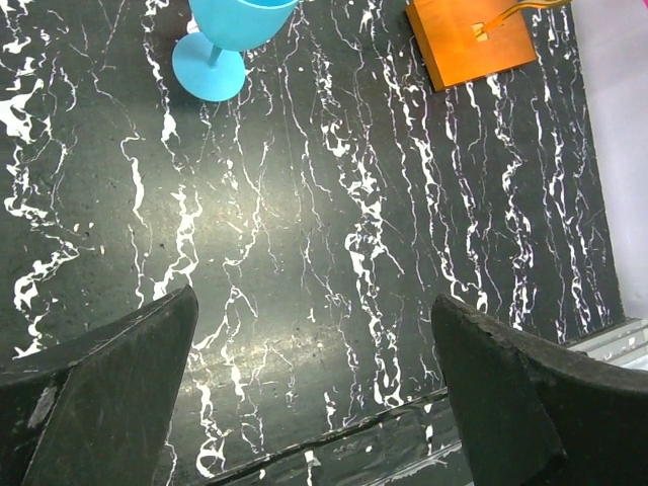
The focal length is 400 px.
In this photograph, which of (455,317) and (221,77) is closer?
(455,317)

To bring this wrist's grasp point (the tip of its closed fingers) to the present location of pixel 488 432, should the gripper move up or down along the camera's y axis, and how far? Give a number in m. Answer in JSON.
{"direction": "down", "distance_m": 0.028}

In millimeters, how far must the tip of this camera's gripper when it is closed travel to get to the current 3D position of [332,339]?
311

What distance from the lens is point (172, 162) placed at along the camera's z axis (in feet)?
1.273

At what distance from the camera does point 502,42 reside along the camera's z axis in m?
0.584

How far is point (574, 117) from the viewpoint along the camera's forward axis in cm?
68.0

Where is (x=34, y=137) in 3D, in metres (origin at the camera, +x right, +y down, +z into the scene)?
(-0.244, -0.094, 0.340)

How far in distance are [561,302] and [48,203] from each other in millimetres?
696

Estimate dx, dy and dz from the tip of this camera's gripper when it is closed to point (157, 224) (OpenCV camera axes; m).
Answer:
(-0.150, -0.039, 0.228)

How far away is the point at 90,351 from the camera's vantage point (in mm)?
85

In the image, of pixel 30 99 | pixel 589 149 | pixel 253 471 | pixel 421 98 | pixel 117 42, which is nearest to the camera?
pixel 30 99

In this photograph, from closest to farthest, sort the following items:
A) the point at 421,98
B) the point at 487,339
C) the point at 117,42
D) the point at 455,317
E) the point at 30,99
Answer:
the point at 487,339
the point at 455,317
the point at 30,99
the point at 117,42
the point at 421,98

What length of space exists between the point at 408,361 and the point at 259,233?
24.3cm

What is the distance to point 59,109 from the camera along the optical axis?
0.349 meters

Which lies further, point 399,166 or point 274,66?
point 399,166

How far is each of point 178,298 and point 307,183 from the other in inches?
13.02

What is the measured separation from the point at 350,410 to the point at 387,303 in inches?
5.14

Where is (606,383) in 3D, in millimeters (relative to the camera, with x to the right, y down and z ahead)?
(47, 22, 64)

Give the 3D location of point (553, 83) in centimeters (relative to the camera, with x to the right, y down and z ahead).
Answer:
(39.9, -27.4, 66.2)

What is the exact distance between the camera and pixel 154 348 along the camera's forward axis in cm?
11.1

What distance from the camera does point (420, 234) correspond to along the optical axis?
51.3 cm

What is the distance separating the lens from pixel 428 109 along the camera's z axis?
536mm

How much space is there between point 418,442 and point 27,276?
0.456m

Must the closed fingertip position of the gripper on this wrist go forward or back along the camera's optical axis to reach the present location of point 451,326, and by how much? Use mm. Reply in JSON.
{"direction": "back", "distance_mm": 23}

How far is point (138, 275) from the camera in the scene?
36.7 cm

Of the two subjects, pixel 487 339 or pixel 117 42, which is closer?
pixel 487 339

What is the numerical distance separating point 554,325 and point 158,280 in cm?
58.0
